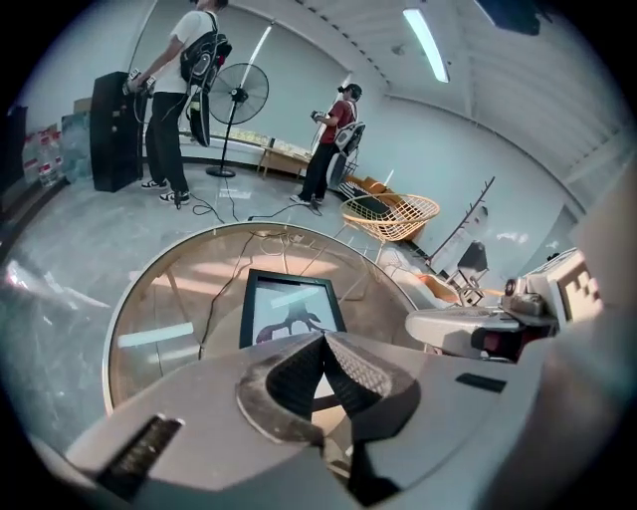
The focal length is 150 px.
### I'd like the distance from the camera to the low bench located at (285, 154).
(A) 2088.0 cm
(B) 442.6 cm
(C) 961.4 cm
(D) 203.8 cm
D

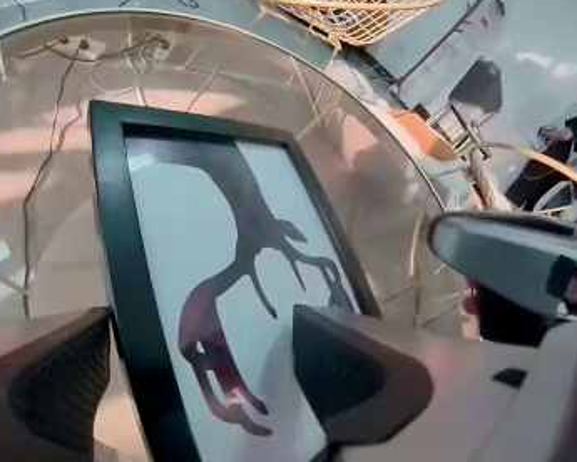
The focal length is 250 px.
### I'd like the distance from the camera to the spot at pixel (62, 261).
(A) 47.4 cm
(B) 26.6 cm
B

